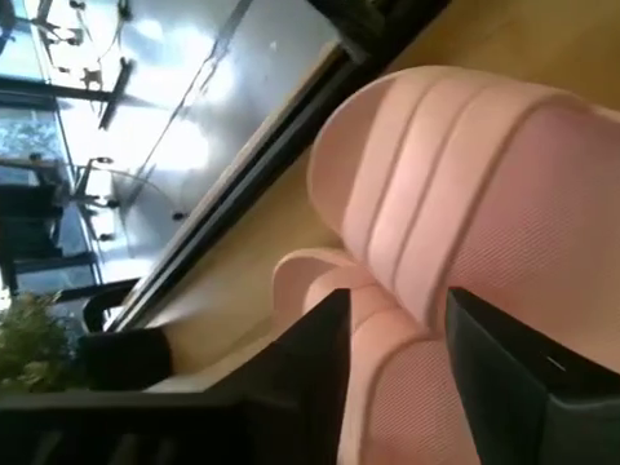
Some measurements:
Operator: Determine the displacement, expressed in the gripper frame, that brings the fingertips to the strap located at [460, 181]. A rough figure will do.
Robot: Right by 0.03 metres, up by 0.02 metres, forward by 0.06 metres
